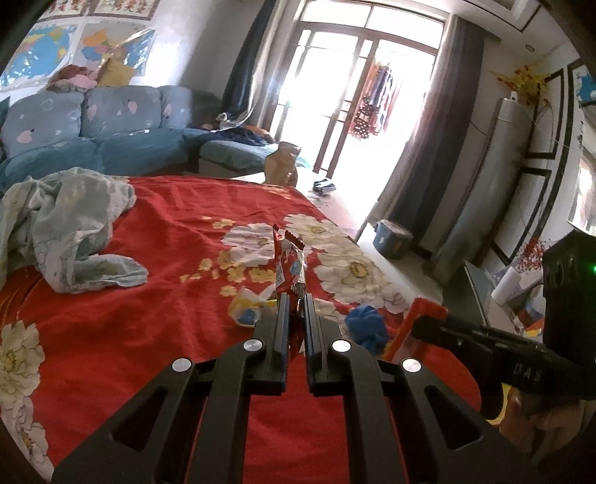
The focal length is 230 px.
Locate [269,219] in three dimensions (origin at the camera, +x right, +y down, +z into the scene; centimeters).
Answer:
(-6.2, -5.5, 50.1)

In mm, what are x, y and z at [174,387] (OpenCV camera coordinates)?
(-39, 45, 54)

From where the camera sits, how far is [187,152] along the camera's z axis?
5.957 ft

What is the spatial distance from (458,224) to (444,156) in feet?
2.03

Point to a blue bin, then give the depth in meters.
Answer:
(393, 238), 1.796 meters

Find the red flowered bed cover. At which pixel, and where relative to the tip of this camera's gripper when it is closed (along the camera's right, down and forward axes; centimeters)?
[168, 238], offset (-20.5, -4.3, 19.2)

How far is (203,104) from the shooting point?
236.3 centimetres

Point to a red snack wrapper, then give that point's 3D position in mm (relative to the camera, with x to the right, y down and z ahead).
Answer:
(289, 261), at (-5, 11, 146)

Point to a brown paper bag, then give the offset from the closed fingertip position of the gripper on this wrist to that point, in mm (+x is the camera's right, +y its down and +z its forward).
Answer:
[281, 164], offset (-72, -412, 903)

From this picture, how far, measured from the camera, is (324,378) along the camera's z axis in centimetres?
6.5

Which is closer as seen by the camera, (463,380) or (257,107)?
(463,380)

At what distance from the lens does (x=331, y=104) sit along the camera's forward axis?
2227 mm

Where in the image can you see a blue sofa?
(93,138)

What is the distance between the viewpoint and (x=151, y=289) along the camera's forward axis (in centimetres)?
23.2

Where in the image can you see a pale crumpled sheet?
(67, 227)

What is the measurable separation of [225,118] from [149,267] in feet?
8.21

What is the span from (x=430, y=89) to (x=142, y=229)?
2294 millimetres

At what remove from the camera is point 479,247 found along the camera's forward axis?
151.7 centimetres

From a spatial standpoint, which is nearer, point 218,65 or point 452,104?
point 452,104

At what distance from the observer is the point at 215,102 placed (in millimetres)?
2481

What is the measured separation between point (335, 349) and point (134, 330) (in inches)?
8.85

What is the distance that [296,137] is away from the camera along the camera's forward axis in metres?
2.59
